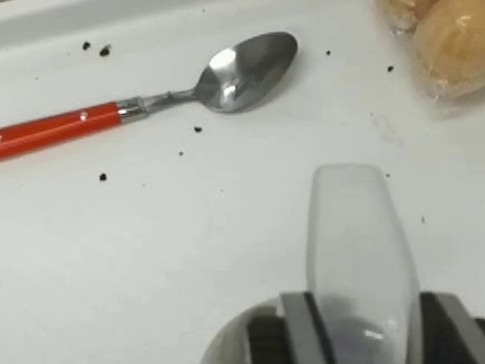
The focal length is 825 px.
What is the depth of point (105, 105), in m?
0.47
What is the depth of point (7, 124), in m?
0.48
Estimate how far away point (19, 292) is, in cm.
44.4
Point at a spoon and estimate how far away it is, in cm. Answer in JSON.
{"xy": [56, 128], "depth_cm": 46.3}
